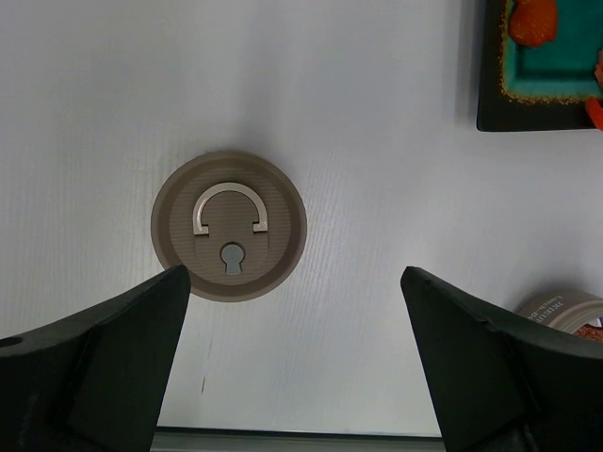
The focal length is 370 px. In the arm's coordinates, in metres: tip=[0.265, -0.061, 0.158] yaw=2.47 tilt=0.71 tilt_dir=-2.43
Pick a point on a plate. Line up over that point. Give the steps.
Plate: at (534, 88)
Where the gripper would land: (271, 224)
Error right in the picture ≈ 0.210 m
Error up in the picture ≈ 0.108 m
Picture right, in the arm's axes = (cos(yaw), sin(yaw)) = (cos(2.47), sin(2.47)) = (-0.783, 0.622)
Picture up, in the arm's axes = (-sin(yaw), cos(yaw)) = (-0.622, -0.783)
Move = error right × picture right + error up × picture up = 0.210 × (-0.783, 0.622) + 0.108 × (-0.622, -0.783) = (-0.232, 0.046) m
Target = tip + move = (0.265, -0.061) + (-0.232, 0.046) = (0.033, -0.015) m
Distance to move = √((-0.232)² + 0.046²) = 0.237 m
Lined up before the move (within 0.02 m)? 0.237 ≥ 0.02, so no
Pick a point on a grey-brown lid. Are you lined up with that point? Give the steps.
Grey-brown lid: at (229, 216)
Where the gripper would land: (271, 224)
Error right in the picture ≈ -0.031 m
Error up in the picture ≈ 0.007 m
Picture right, in the arm's axes = (cos(yaw), sin(yaw)) = (cos(2.47), sin(2.47)) = (-0.783, 0.622)
Picture up, in the arm's axes = (-sin(yaw), cos(yaw)) = (-0.622, -0.783)
Move = error right × picture right + error up × picture up = -0.031 × (-0.783, 0.622) + 0.007 × (-0.622, -0.783) = (0.020, -0.025) m
Target = tip + move = (0.265, -0.061) + (0.020, -0.025) = (0.285, -0.086) m
Distance to move = √(0.020² + (-0.025)²) = 0.032 m
Lined up (within 0.02 m)? 0.032 ≥ 0.02, so no
